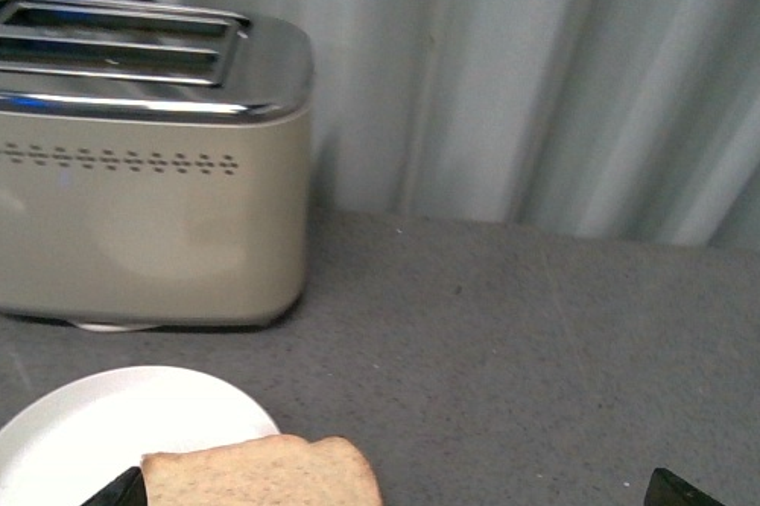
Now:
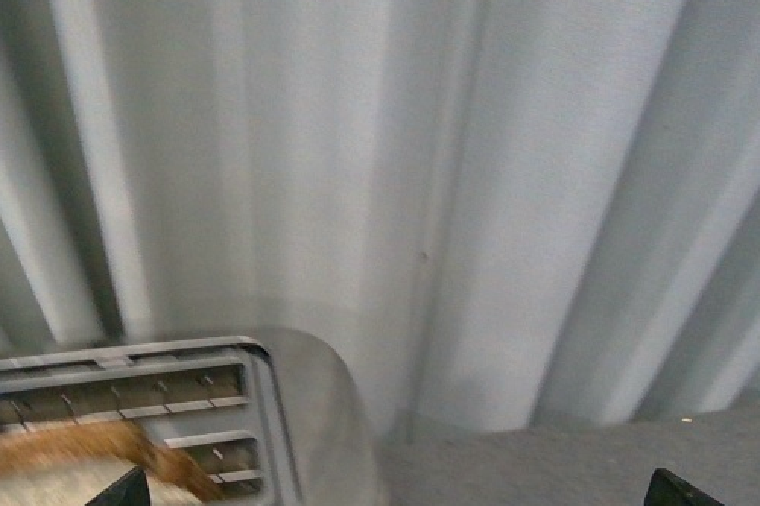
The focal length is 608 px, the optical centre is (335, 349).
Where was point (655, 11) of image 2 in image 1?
out of view
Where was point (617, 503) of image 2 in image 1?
[563, 284]
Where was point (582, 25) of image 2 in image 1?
out of view
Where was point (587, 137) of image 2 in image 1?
out of view
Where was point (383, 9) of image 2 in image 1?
out of view
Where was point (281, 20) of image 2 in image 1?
out of view
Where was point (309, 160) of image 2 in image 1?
out of view
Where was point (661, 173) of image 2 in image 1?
out of view
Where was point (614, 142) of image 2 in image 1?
out of view
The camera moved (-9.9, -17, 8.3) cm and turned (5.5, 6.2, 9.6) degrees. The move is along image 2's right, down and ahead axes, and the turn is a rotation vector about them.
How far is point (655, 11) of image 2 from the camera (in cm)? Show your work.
Same point in image 1: out of view, so can't triangulate
Depth by eye ≈ 32.2 cm
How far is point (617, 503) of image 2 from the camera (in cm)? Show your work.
Same point in image 1: (563, 284)
Lens distortion: small
Corrected for the turn = (563, 284) rotated by (-5.5, -6.2, -9.6) degrees = (481, 313)
Shift in y = 313 - 503 = -190 px
Pixels from centre = 313 - 349 = -36 px
Depth = (focal length × move down - pixels from centre × move ahead) / shift = (608 × (-17) - (-36) × 8.3) / (-190) = (-10336 - (-298.8)) / (-190) = -10037.2 / (-190) = 52.8 cm
